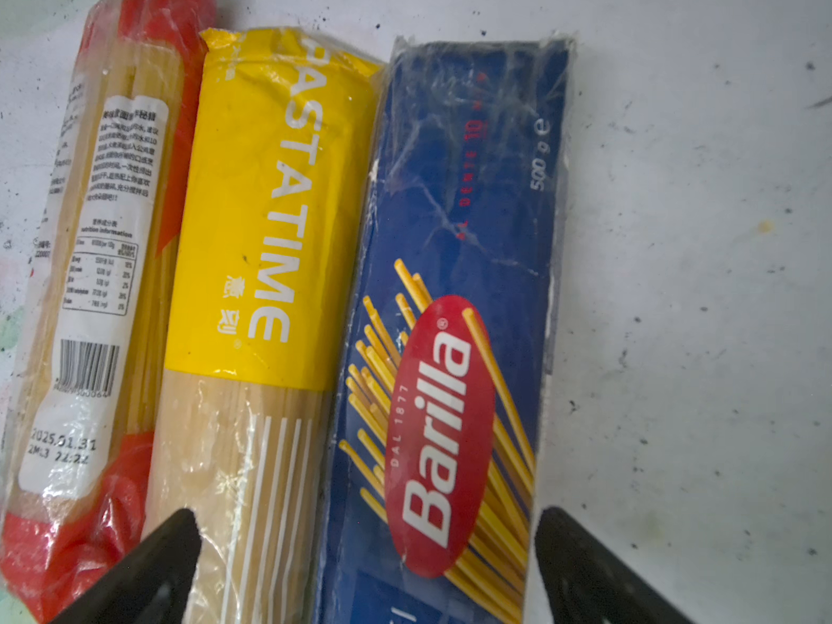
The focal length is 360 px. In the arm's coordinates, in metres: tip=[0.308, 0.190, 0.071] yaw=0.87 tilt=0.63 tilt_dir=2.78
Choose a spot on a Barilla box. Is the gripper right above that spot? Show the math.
Barilla box: at (463, 209)
Spot straight below the gripper: (381, 496)
Error right in the image: about 0.029 m
Error up in the image: about 0.088 m
Image right, in the arm's axes = (cos(yaw), sin(yaw)) = (cos(0.87), sin(0.87)) = (0.645, 0.764)
Image up, in the arm's axes = (-sin(yaw), cos(yaw)) = (-0.764, 0.645)
Move = error right * image right + error up * image up = 0.029 * (0.645, 0.764) + 0.088 * (-0.764, 0.645) = (-0.049, 0.079) m
Target = tip + move = (0.308, 0.190) + (-0.049, 0.079) = (0.259, 0.269) m
Length of the move = sqrt((-0.049)^2 + 0.079^2) = 0.093 m
Lined up (within 0.02 m)? 0.093 >= 0.02, so no
